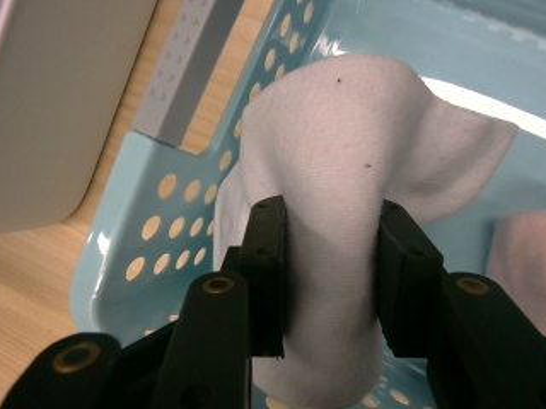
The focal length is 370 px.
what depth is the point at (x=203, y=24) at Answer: 0.11 metres.
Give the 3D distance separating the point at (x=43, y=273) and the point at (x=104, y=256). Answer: 0.13 metres.
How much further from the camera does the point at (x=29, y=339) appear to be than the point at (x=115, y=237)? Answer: 0.11 metres.
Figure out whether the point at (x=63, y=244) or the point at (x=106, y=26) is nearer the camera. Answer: The point at (x=106, y=26).
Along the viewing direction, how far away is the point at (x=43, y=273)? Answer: 0.22 metres.
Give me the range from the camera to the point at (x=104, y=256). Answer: 0.11 metres.
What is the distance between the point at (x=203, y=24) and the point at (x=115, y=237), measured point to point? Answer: 0.07 metres.
